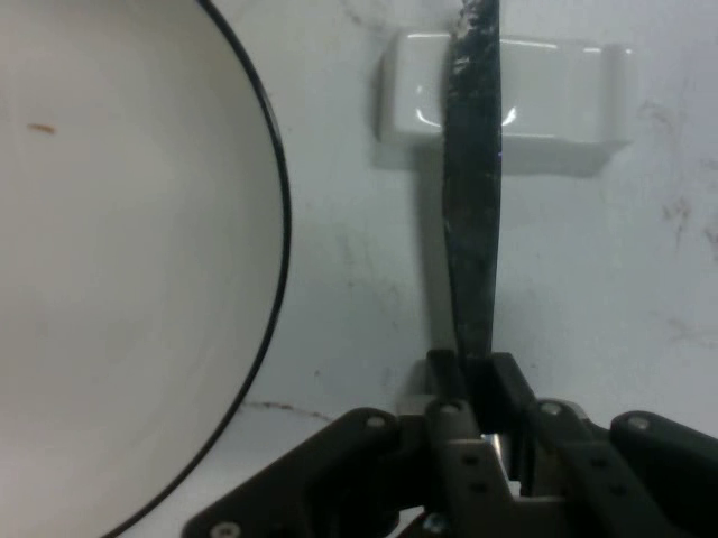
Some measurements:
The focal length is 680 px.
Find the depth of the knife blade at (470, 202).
19.0 cm
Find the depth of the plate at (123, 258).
19.5 cm
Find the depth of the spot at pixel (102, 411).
19.2 cm
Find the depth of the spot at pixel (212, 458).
19.7 cm
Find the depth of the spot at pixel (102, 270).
19.5 cm
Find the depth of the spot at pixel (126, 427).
19.2 cm
